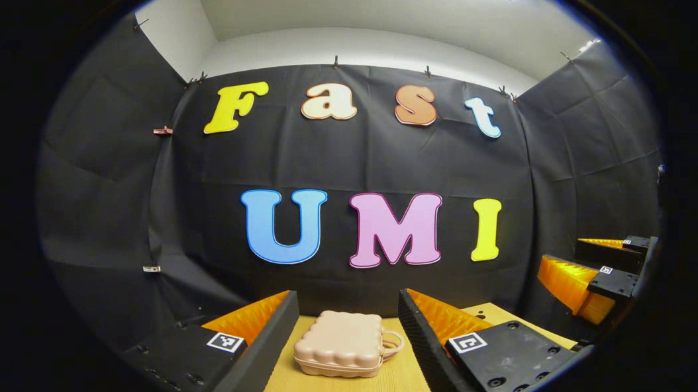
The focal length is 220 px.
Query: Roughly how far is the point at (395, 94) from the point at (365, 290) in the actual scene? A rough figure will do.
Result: I get 101 cm.
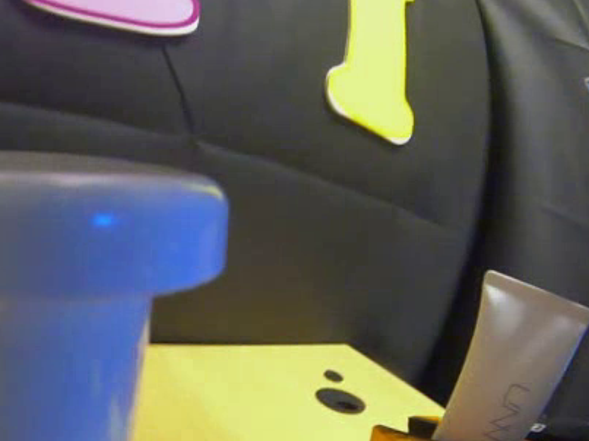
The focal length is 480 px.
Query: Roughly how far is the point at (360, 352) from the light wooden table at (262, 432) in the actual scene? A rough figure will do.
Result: I get 32 cm.
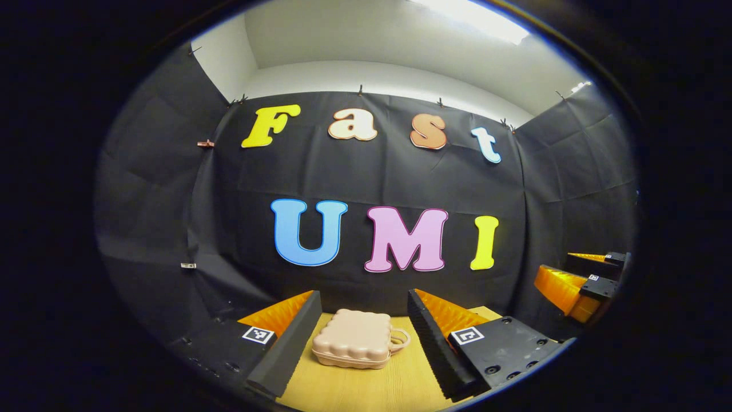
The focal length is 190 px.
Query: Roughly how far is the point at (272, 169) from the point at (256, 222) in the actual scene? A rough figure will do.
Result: I get 29 cm.
